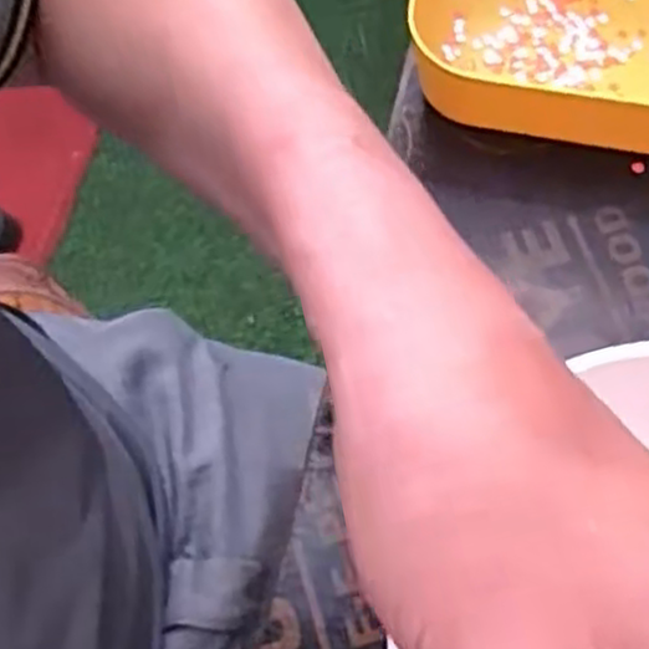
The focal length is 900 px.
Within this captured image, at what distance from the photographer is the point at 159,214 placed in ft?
4.43

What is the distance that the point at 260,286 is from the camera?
4.145 feet

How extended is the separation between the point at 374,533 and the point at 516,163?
0.30 metres

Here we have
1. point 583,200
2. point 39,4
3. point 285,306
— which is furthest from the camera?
point 285,306

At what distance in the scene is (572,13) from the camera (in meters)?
0.46

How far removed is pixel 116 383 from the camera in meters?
0.58

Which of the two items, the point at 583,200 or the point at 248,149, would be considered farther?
the point at 583,200

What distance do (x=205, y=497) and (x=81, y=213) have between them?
93.2cm

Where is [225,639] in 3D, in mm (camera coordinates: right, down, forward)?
(-57, 182, 539)

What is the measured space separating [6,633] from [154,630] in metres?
0.15

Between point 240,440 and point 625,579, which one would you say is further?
point 240,440

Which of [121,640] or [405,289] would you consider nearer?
[405,289]

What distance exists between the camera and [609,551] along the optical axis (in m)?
0.17

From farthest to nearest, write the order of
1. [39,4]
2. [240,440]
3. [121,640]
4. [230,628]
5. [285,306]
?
[285,306], [240,440], [230,628], [121,640], [39,4]

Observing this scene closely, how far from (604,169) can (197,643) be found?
346 mm

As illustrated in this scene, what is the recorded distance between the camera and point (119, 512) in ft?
1.57

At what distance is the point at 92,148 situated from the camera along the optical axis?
1.38m

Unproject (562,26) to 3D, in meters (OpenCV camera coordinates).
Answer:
(0.124, -0.155, 0.454)

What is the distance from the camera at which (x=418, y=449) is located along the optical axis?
0.17 meters

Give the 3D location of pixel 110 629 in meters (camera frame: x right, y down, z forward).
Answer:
(-0.106, 0.149, 0.458)

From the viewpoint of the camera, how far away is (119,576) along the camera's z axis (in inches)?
18.51

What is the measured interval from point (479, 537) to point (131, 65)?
7.54 inches

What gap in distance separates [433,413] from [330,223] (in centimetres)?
5.2
